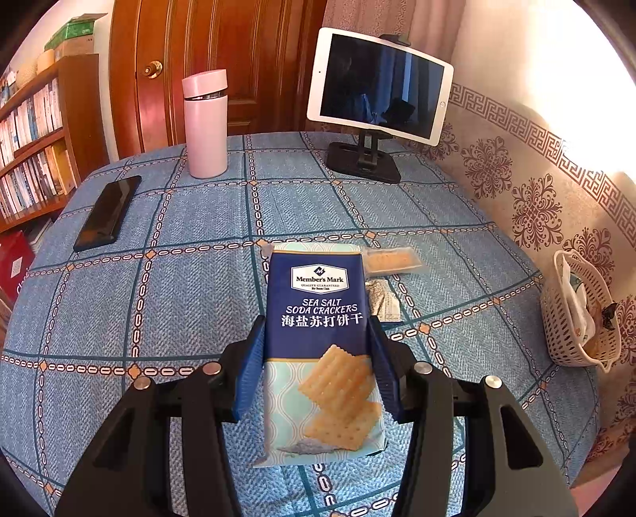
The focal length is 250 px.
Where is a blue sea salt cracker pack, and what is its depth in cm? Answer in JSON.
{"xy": [318, 318], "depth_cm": 11.3}
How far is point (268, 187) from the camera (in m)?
0.329
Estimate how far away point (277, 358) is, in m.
0.101
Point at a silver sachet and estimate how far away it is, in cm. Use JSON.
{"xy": [382, 302], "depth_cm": 20.4}
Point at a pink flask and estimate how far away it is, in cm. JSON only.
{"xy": [205, 123], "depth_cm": 27.4}
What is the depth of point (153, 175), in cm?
33.0
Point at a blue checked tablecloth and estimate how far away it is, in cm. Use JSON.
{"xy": [179, 278], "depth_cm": 20.5}
